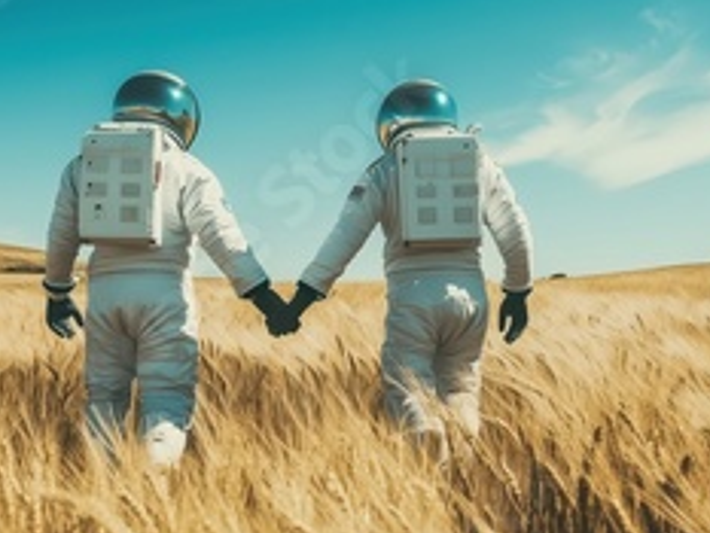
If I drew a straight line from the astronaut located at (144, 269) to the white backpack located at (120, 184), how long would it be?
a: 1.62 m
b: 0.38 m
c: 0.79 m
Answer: b
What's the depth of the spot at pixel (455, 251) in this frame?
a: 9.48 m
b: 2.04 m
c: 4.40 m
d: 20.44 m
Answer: c
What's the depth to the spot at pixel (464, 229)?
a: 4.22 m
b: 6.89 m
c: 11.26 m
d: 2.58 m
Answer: a
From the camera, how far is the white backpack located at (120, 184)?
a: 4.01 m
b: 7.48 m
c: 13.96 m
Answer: a
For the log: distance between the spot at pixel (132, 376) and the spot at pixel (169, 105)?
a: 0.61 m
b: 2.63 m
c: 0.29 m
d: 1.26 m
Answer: d
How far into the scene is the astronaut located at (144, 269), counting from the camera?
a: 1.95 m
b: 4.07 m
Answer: b
